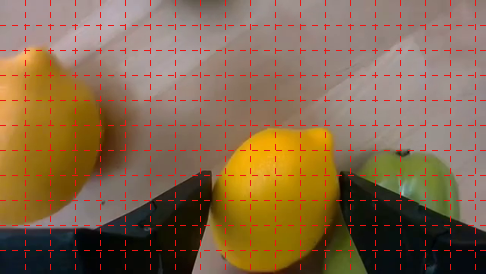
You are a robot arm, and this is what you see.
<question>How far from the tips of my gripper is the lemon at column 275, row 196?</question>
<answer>19 mm</answer>
